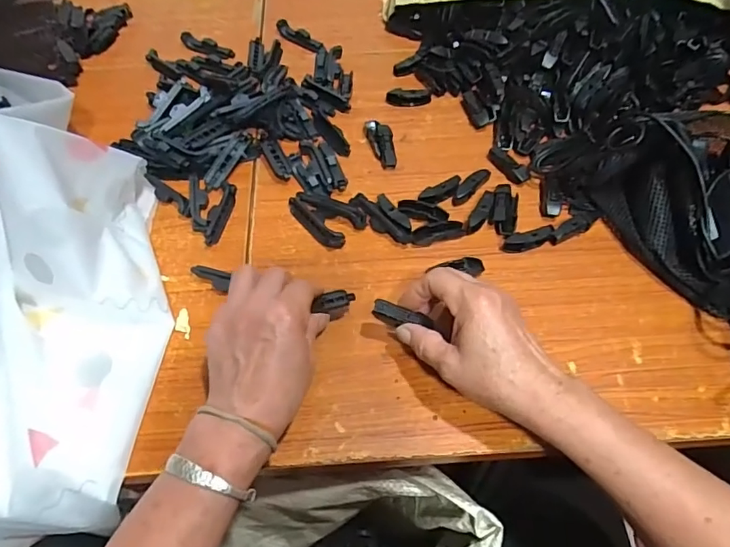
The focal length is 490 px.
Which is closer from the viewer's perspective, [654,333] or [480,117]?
[654,333]

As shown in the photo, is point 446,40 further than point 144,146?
Yes

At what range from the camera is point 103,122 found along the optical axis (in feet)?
1.90

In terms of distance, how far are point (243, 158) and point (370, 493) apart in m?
0.36

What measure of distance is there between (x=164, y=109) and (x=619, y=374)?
531 millimetres

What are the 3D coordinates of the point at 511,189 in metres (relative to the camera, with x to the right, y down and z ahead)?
(0.148, -0.085, 0.497)

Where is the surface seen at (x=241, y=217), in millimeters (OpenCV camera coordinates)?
(-125, -57, 497)

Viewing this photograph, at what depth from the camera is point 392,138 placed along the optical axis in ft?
1.77

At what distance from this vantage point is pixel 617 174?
47.3 cm

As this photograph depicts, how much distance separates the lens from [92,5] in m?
0.69

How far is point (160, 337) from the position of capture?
1.391ft

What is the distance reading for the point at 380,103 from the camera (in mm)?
585

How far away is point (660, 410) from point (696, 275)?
0.12 metres

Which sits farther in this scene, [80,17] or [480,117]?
[80,17]

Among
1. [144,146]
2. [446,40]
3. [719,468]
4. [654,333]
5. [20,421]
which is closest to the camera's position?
[20,421]

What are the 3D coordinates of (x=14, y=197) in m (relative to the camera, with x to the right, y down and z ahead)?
(-0.266, -0.057, 0.372)

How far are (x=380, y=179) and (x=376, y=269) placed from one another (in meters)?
0.11

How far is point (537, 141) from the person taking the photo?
54.1 cm

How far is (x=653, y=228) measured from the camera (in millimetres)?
441

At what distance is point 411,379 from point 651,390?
0.19 meters

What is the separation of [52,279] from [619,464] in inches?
17.06

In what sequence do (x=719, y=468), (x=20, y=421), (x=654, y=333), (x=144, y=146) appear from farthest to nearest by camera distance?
(x=719, y=468) → (x=144, y=146) → (x=654, y=333) → (x=20, y=421)

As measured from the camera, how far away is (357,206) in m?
0.49
